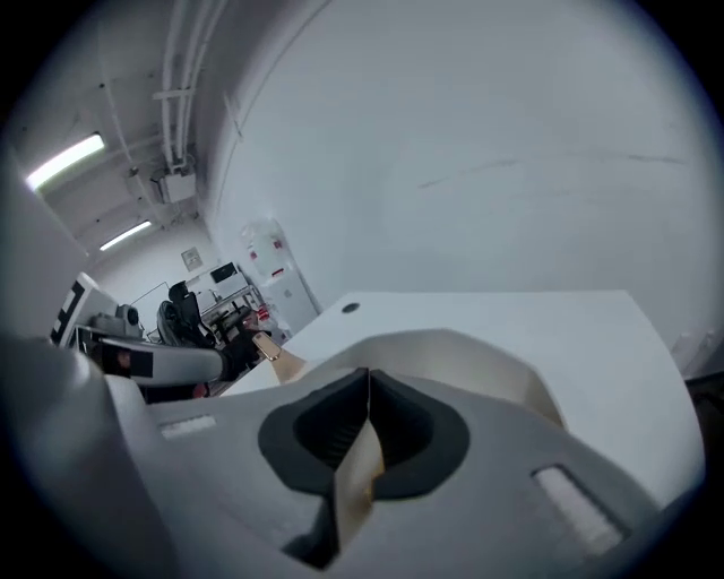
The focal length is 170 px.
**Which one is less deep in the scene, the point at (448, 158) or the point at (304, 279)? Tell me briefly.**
The point at (448, 158) is closest.

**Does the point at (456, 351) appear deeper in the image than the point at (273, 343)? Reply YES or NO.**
NO

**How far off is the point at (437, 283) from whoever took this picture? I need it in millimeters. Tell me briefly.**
The depth is 703 millimetres.

